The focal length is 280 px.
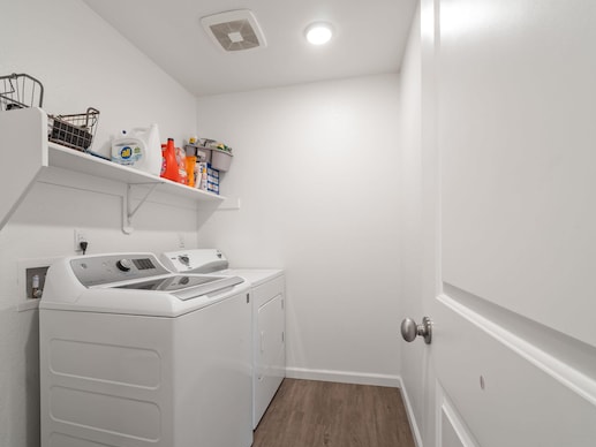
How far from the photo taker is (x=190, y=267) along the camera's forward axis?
2135mm

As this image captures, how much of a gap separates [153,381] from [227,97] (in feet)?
8.24

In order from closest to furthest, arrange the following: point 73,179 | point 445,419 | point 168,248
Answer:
point 445,419, point 73,179, point 168,248

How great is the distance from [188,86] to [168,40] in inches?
24.7

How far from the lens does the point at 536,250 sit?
342 millimetres

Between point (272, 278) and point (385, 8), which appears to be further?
point (272, 278)

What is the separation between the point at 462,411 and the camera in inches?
20.9

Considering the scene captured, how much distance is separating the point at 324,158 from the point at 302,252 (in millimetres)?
885

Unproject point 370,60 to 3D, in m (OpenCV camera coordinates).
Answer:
(0.58, -1.31, 2.29)

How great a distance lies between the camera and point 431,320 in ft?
2.41

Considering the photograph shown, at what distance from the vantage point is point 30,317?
4.22 ft

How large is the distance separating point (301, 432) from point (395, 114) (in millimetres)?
2532

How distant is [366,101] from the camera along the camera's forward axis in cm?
251

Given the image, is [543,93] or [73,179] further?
[73,179]

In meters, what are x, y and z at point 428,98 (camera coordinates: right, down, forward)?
(0.35, -0.34, 0.77)

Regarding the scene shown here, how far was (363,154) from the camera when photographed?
2.51 m

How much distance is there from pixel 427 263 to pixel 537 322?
468 mm

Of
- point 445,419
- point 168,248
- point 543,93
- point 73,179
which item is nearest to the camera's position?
point 543,93

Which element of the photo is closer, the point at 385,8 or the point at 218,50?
the point at 385,8

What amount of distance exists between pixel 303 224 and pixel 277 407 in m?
1.48

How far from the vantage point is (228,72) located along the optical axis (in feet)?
7.93

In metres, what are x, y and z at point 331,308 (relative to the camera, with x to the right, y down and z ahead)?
(0.30, 0.76, 2.52)

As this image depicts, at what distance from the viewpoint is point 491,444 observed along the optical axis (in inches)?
16.6
